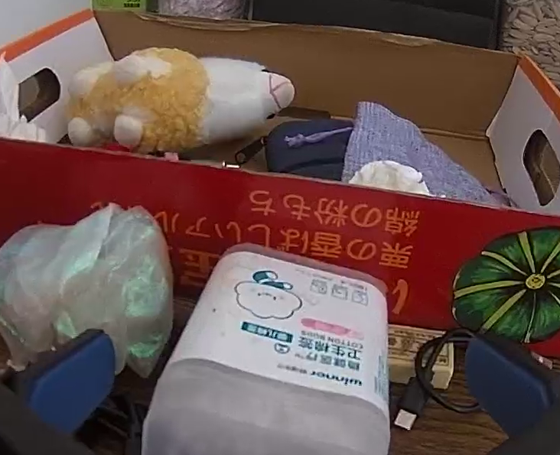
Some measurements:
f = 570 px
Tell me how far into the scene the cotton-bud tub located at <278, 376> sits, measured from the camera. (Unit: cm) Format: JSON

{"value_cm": 14.8}

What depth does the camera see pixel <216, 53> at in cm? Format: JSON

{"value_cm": 40.0}

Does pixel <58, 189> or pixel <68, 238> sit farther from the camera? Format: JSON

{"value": "pixel <58, 189>"}

